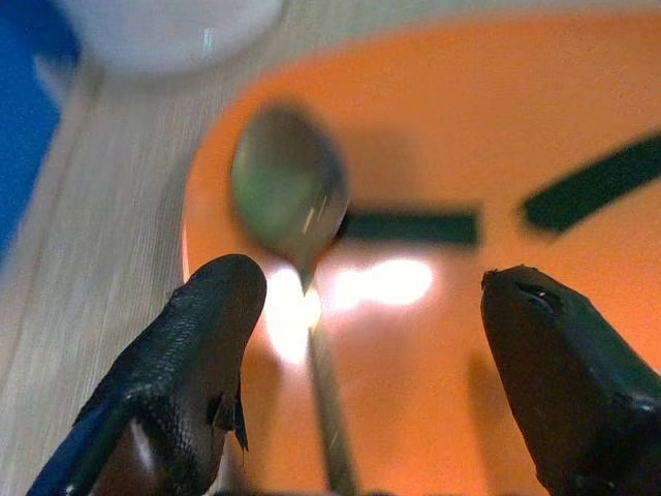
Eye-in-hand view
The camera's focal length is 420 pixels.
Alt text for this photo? A blurry close-up shows a spoon on an orange surface between two black gripper fingers.
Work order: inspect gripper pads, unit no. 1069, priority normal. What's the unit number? The unit number is 1069.
What's the distance from my viewpoint to the spot at [187, 270]? roughly 145 mm
how much further back is the spot at [206, 68] compared to the spot at [282, 390] roughly 70 mm
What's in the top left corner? It's a blurry, bright blue object that is only partly in view.
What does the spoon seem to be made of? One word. Metal
